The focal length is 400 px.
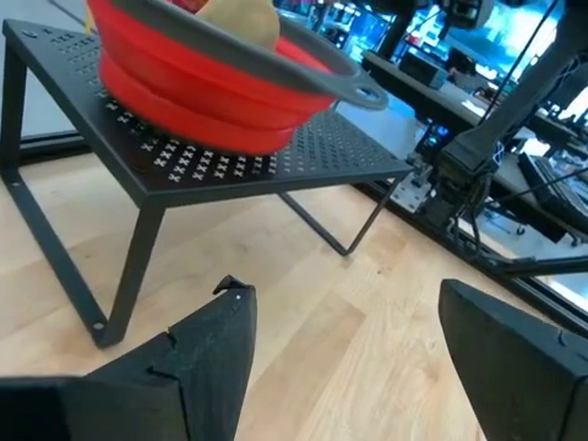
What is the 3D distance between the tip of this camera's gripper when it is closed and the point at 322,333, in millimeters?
283

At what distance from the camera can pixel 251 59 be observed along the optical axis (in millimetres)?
197

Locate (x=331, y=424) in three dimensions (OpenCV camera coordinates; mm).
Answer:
(29, 158, 302)

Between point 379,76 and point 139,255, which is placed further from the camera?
point 379,76

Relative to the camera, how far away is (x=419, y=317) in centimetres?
46.4

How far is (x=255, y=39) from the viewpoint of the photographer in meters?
0.22

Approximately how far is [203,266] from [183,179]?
0.556 feet

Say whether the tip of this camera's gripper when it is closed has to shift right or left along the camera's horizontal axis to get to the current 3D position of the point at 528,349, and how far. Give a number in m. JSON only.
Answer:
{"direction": "right", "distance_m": 0.026}

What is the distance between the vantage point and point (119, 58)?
0.23 meters

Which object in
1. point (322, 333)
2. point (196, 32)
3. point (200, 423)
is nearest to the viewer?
point (200, 423)

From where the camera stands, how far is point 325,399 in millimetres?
318

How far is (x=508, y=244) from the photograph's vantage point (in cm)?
75.1

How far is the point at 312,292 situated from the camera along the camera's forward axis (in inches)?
16.53

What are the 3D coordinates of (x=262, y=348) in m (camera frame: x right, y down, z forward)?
(-0.026, 0.108, 0.335)

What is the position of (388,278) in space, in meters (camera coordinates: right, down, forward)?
(0.122, 0.075, 0.505)

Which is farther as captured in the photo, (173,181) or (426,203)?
(426,203)

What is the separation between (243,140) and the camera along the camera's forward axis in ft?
0.83

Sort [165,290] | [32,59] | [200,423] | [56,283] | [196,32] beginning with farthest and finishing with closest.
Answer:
[165,290] > [56,283] > [32,59] > [196,32] > [200,423]

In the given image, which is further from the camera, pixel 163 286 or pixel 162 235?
pixel 162 235

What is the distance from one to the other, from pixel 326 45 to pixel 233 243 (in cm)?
21.8

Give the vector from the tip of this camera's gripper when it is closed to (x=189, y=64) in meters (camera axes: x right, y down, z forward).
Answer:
(-0.068, -0.100, 0.095)

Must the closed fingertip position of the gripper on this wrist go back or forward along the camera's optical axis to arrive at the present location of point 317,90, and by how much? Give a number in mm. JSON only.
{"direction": "forward", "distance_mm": 114}

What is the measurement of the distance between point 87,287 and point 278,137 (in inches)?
7.39

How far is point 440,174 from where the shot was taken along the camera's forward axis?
0.65m

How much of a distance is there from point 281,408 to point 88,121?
0.23 metres

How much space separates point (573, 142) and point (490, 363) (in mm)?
3850

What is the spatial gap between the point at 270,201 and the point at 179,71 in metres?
0.33
